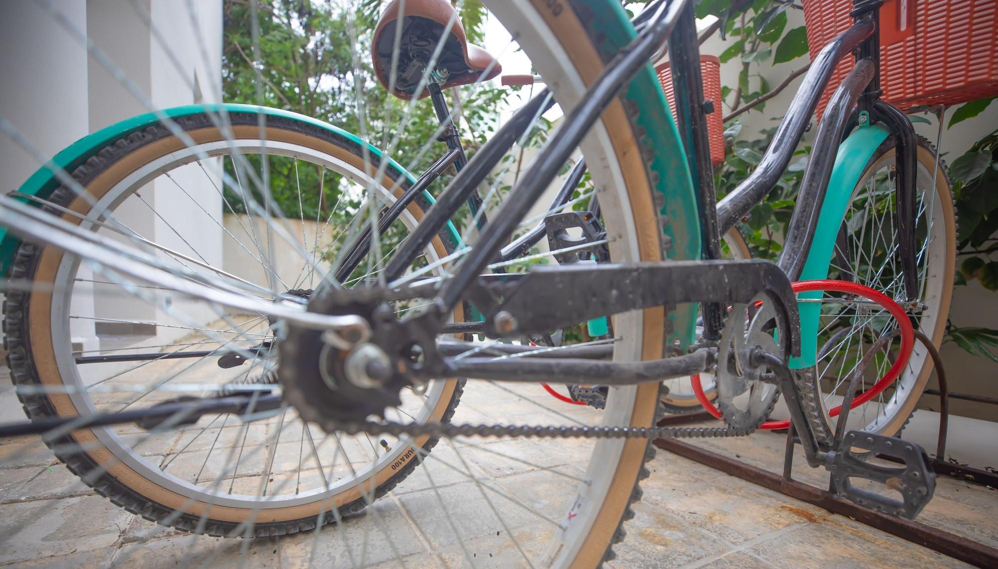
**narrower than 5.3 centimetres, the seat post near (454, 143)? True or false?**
true

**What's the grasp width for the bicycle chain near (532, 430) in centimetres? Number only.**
0.8

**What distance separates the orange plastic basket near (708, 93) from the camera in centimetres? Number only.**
131.8

